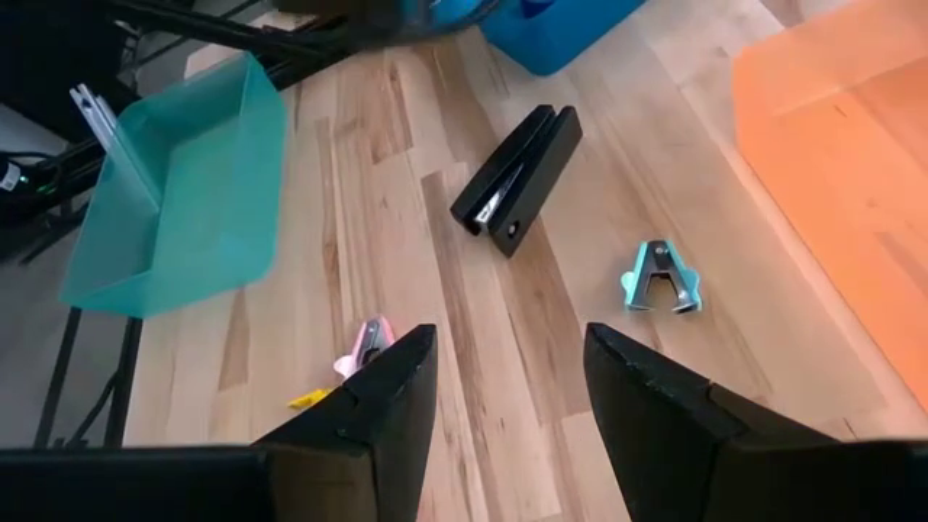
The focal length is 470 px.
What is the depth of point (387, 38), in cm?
27.8
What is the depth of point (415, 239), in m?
0.39
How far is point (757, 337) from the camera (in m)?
0.27
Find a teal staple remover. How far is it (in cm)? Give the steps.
Pixel: (661, 270)
Endpoints: (621, 276), (698, 276)
Size in pixels = 698 - 621 = 77 px
True size ≈ 4.4 cm
Distance from the camera = focal length × true size / size in pixels = 470 × 4.4 / 77 = 26.9 cm
